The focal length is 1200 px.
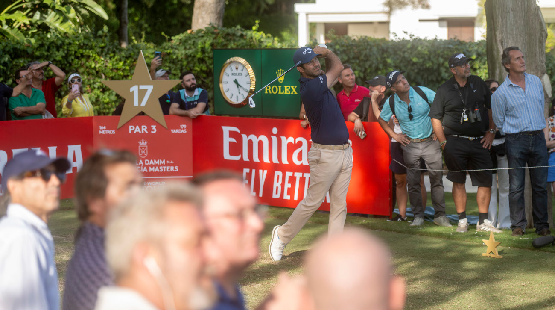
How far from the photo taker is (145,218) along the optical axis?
3.06 m

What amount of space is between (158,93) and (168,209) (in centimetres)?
1662

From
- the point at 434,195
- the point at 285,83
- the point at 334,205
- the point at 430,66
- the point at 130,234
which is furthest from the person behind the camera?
the point at 430,66

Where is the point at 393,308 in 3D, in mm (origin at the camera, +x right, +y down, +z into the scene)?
(282, 372, 2910)

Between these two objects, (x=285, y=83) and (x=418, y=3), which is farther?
(x=418, y=3)

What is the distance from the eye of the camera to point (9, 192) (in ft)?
16.7

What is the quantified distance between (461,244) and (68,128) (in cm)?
770

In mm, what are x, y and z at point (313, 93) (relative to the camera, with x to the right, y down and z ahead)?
(358, -622, 12070)

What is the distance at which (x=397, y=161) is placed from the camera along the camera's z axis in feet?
53.2

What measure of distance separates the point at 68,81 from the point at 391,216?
23.0ft

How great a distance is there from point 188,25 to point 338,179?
60756 mm

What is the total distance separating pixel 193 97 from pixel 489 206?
6343 mm

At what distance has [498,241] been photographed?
1329cm

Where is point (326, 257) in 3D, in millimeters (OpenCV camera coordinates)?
(111, 229, 2693)

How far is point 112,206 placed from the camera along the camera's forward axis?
15.0 ft

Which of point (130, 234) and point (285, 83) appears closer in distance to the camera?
point (130, 234)

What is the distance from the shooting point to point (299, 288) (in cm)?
337

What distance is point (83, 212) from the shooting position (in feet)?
15.8

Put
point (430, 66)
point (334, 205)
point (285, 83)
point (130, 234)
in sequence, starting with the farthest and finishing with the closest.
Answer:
point (430, 66)
point (285, 83)
point (334, 205)
point (130, 234)

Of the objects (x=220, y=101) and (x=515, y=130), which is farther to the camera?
(x=220, y=101)

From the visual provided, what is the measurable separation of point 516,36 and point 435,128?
1.62 meters

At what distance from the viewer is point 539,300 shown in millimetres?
9797

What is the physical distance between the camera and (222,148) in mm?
19047
